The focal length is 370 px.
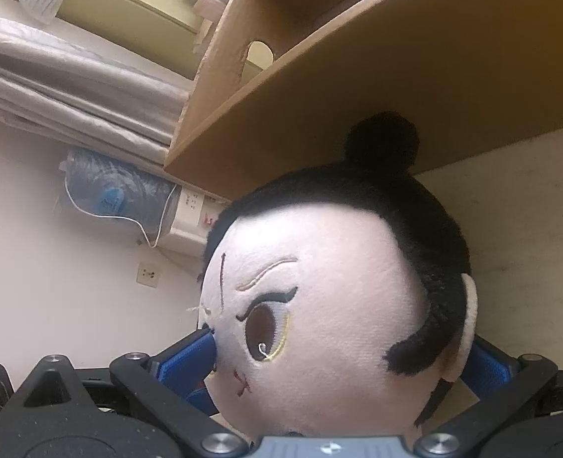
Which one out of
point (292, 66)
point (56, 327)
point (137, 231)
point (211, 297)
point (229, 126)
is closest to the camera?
point (211, 297)

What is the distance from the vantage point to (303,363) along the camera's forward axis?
0.102 meters

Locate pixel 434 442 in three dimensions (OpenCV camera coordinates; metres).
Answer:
(0.026, 0.037, 0.053)

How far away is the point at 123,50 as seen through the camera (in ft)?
4.175

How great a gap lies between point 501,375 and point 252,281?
0.080m

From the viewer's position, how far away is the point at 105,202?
117.1 cm

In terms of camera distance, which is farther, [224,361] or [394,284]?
[224,361]

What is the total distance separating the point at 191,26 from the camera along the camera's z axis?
119.5 centimetres

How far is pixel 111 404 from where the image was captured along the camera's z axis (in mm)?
83

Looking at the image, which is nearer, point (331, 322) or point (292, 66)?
point (331, 322)

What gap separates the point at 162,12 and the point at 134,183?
24.62 inches

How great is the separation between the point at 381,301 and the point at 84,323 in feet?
4.702

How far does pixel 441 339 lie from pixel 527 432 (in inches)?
1.87

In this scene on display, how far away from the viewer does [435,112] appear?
6.76 inches

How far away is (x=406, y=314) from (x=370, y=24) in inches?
4.36

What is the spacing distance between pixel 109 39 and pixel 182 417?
1576 mm

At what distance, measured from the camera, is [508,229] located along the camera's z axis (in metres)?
0.170

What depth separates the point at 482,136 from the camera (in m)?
0.180

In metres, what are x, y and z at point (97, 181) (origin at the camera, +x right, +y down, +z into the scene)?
(-0.621, -0.162, 1.136)

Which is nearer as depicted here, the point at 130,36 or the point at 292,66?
the point at 292,66

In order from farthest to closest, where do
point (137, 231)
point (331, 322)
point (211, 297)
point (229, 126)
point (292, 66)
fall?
1. point (137, 231)
2. point (229, 126)
3. point (292, 66)
4. point (211, 297)
5. point (331, 322)

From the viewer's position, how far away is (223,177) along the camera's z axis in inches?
10.37

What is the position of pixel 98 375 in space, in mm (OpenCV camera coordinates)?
(-51, 38, 86)
